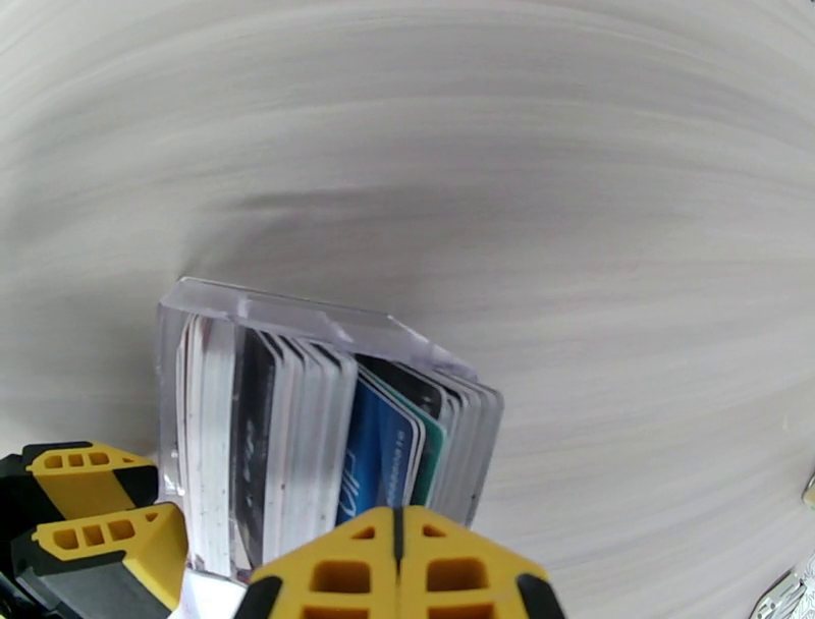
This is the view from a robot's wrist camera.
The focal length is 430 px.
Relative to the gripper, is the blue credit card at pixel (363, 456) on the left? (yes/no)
Yes.
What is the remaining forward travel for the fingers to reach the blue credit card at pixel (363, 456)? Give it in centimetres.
About 1.3 cm along the axis.
